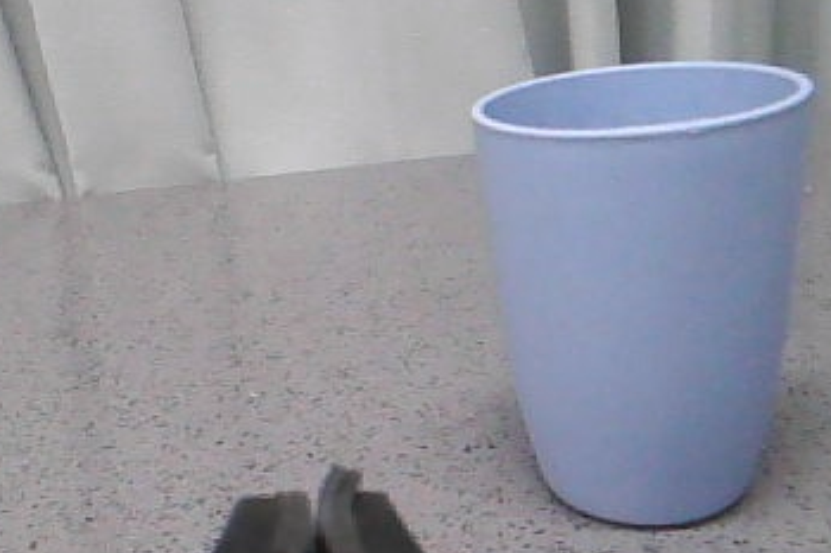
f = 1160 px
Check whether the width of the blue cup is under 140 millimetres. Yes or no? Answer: Yes
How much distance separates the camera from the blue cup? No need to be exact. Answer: The camera is 261 millimetres from the blue cup.
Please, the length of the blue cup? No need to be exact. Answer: Estimated 122 millimetres.
